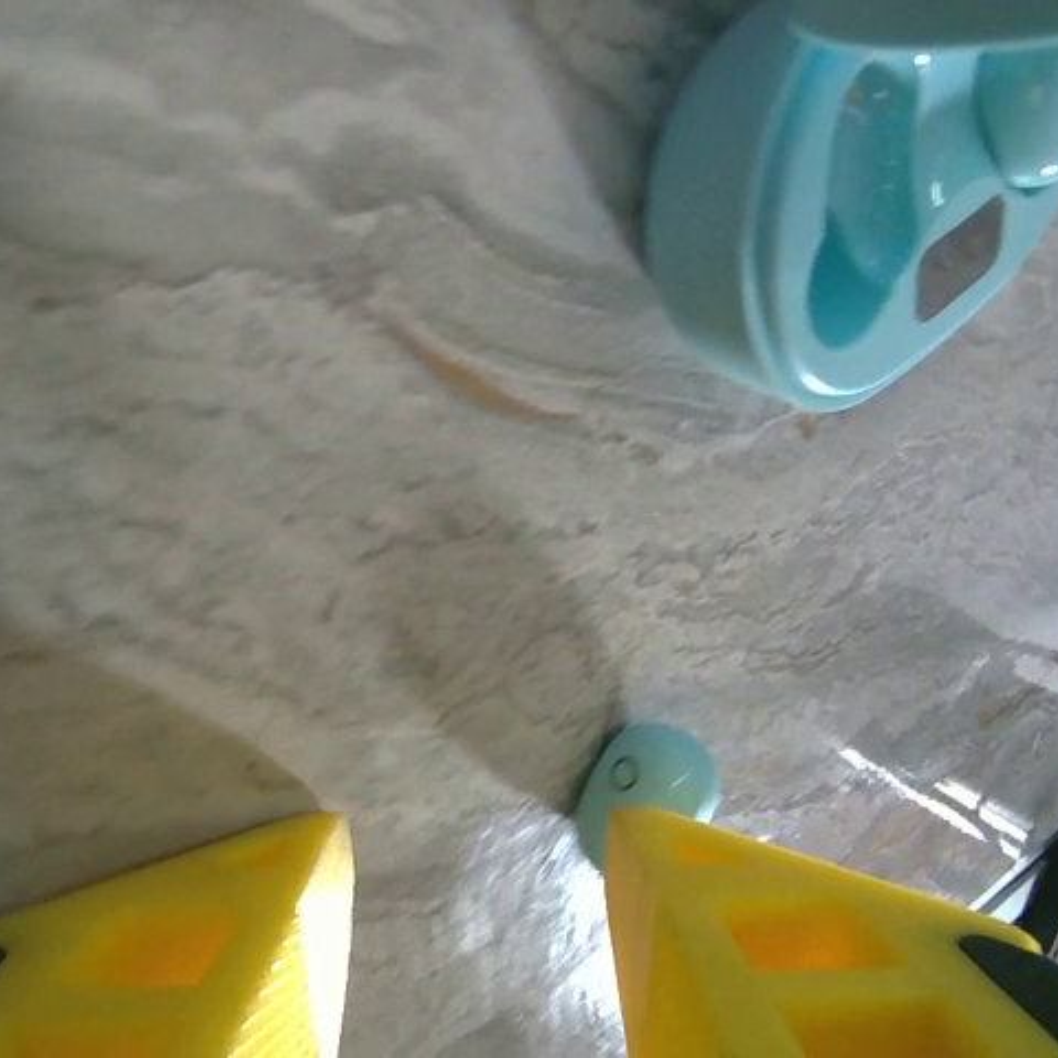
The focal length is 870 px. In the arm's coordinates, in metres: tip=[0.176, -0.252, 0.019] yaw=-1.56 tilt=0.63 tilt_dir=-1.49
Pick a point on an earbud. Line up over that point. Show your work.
Earbud: pixel (649, 783)
Going straight down, the gripper lands at: (428, 810)
Error right in the picture ≈ 0.027 m
Error up in the picture ≈ -0.003 m
Picture right, in the arm's axes = (cos(yaw), sin(yaw)) = (cos(-1.56), sin(-1.56)) = (0.011, -1.000)
Picture up, in the arm's axes = (-sin(yaw), cos(yaw)) = (1.000, 0.011)
Move = error right × picture right + error up × picture up = 0.027 × (0.011, -1.000) + (-0.003) × (1.000, 0.011) = (-0.003, -0.027) m
Target = tip + move = (0.176, -0.252) + (-0.003, -0.027) = (0.173, -0.279) m
Length of the move = √((-0.003)² + (-0.027)²) = 0.027 m
Lined up before moving (within 0.02 m)? 0.027 ≥ 0.02, so no
